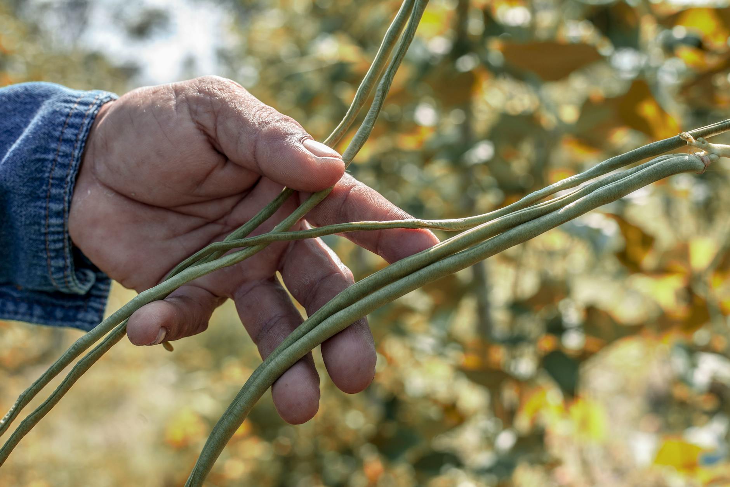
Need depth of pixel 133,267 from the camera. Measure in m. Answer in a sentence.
Looking through the camera, pixel 133,267 is about 0.501 m away.
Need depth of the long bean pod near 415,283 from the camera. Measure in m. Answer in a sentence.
Looking through the camera, the long bean pod near 415,283 is about 0.372 m away.
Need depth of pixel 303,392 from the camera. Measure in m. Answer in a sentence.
Looking through the camera, pixel 303,392 is about 0.394 m away.
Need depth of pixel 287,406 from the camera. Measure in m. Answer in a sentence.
Looking through the camera, pixel 287,406 is about 0.394 m away.
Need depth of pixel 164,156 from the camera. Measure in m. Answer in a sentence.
Looking through the camera, pixel 164,156 is about 0.482 m away.
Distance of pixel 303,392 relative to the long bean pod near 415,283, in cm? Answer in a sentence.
The direct distance between the long bean pod near 415,283 and pixel 303,392 works out to 7.5 cm.
